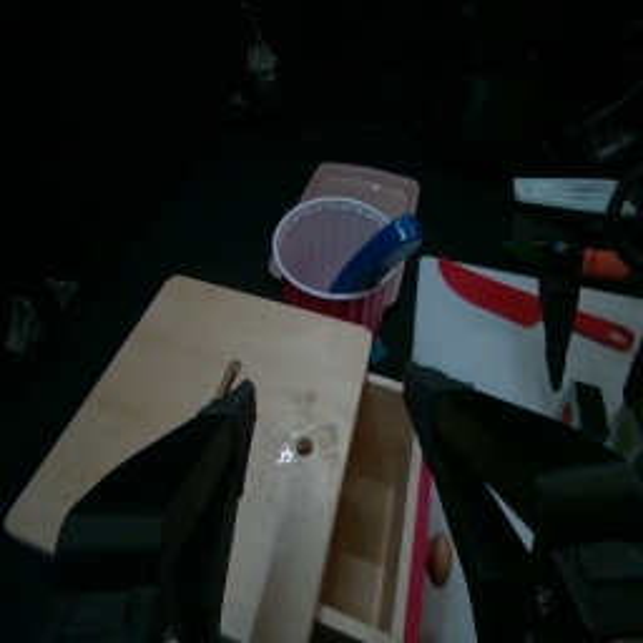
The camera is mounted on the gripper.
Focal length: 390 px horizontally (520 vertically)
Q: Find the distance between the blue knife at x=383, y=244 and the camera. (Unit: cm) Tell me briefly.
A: Approximately 21 centimetres.
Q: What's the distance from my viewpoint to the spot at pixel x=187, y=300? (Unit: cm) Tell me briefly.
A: Depth: 23 centimetres.
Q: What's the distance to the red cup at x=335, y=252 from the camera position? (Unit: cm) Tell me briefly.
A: It's 31 centimetres away.
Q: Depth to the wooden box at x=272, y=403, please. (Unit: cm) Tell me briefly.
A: The wooden box at x=272, y=403 sits about 19 centimetres away.
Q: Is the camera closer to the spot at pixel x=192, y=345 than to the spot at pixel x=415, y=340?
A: yes
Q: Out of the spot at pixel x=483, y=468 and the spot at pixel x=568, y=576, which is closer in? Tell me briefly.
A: That's the spot at pixel x=568, y=576.
